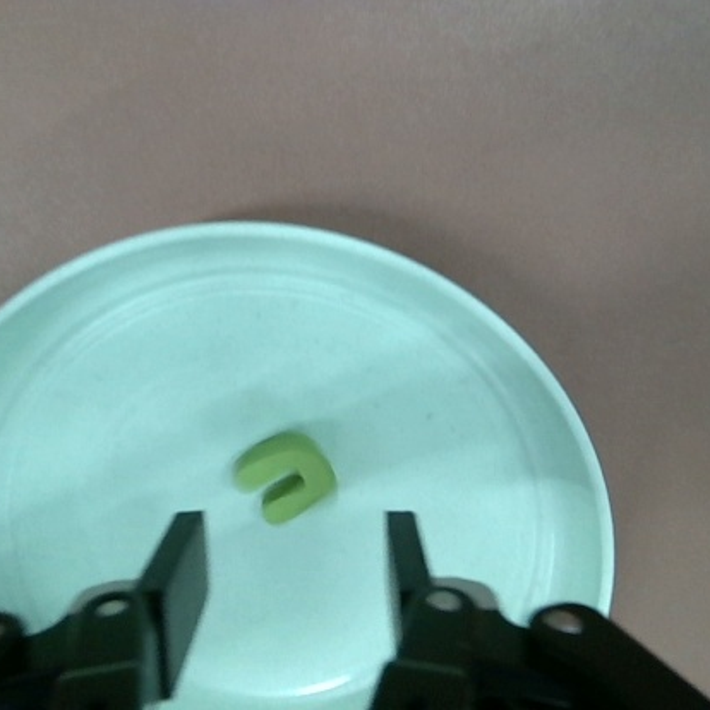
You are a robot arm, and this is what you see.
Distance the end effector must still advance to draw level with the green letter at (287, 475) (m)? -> Looks like 0.031 metres.
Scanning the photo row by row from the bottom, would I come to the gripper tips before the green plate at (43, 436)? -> Yes.
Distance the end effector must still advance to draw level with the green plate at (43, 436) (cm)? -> That'd be 3.3 centimetres.
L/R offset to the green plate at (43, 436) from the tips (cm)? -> Should be 7.5 centimetres left.
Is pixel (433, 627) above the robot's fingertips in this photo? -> No.
